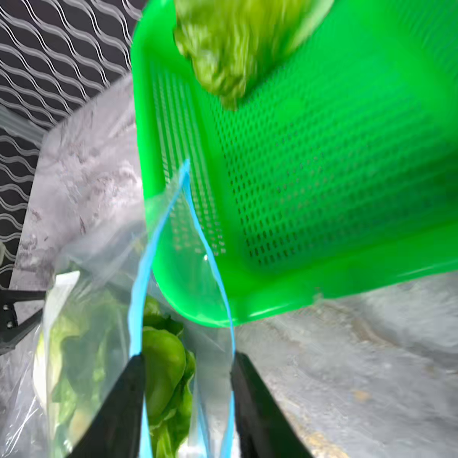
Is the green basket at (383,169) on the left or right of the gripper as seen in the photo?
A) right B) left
A
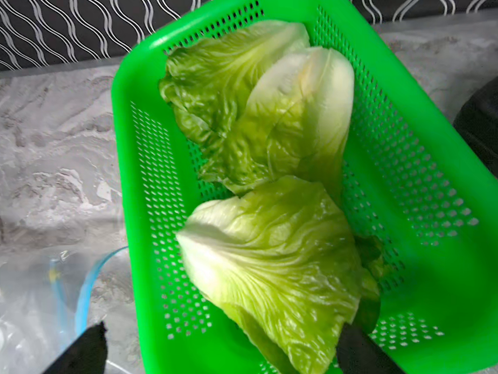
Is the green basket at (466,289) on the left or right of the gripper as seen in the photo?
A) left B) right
B
